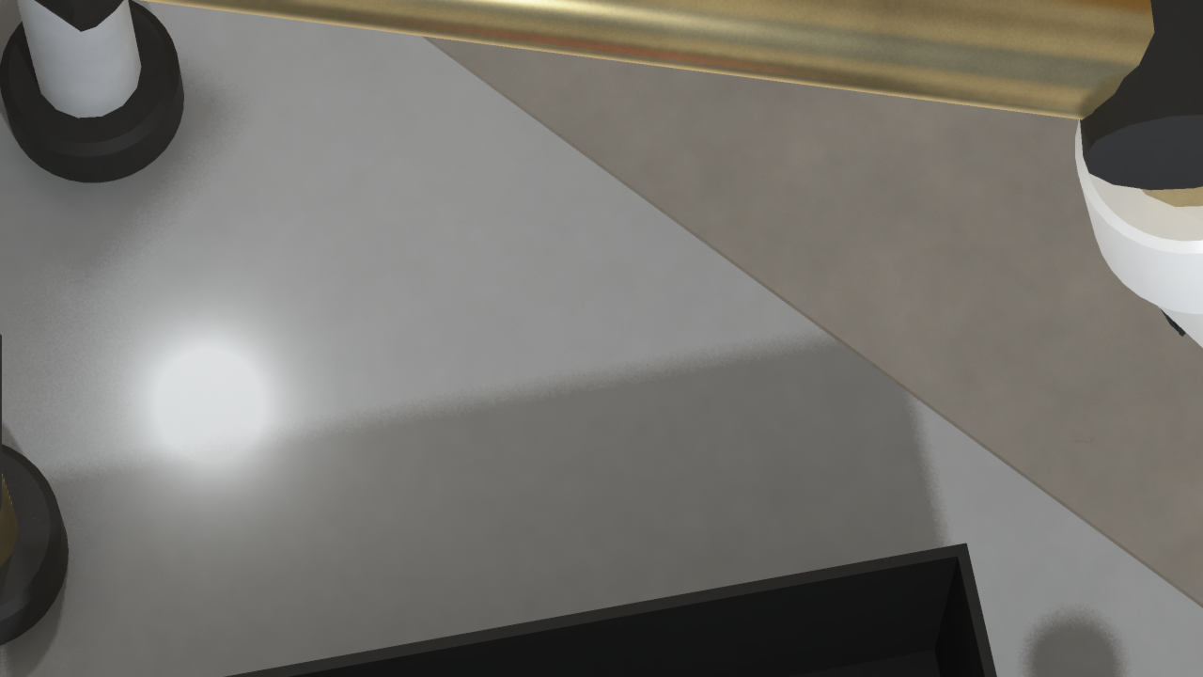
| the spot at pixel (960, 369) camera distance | 2.6 metres |
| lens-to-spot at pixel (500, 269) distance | 1.9 metres |
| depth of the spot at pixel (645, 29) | 1.4 metres |
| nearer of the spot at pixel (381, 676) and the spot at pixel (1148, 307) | the spot at pixel (381, 676) |
